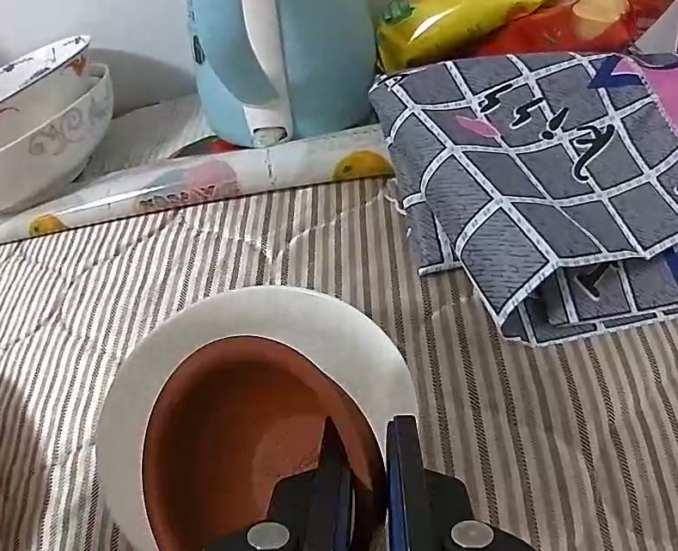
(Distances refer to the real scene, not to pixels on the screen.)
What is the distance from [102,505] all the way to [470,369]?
19.4 centimetres

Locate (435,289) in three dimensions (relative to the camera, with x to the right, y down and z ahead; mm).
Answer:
(52, 7, 285)

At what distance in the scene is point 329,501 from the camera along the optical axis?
86 millimetres

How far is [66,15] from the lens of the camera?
43.5cm

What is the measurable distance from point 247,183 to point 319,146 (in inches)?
2.13

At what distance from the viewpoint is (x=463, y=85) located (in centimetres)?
30.0

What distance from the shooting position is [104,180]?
386 mm

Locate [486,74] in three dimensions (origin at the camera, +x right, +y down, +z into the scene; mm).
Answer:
(88, -123, 297)

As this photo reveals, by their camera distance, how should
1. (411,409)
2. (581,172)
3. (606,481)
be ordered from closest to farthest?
(411,409) → (606,481) → (581,172)

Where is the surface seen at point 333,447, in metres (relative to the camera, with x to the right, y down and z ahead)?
(-0.001, 0.034, 0.102)

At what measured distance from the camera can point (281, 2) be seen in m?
0.310

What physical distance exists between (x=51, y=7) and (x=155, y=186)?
0.272m

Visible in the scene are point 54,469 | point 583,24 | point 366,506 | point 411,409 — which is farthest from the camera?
point 583,24

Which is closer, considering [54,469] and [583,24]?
[54,469]

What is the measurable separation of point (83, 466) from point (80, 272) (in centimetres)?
15.1

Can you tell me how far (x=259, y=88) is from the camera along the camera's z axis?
1.042 ft

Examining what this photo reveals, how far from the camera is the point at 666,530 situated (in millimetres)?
176

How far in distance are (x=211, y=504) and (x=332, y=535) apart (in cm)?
5.3

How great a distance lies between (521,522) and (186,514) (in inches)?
5.70

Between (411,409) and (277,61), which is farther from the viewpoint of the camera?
(277,61)

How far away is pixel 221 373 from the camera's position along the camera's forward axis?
119 mm

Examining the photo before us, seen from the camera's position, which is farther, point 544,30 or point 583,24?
point 544,30

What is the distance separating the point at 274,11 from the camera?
1.017ft
